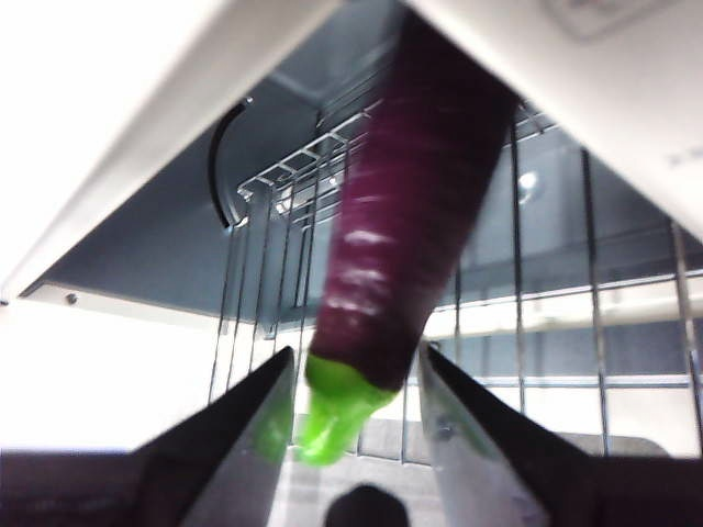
Q: Sideways, where's the dark purple eggplant compared to the fingertips, in centimeters?
A: 1.2 centimetres to the right.
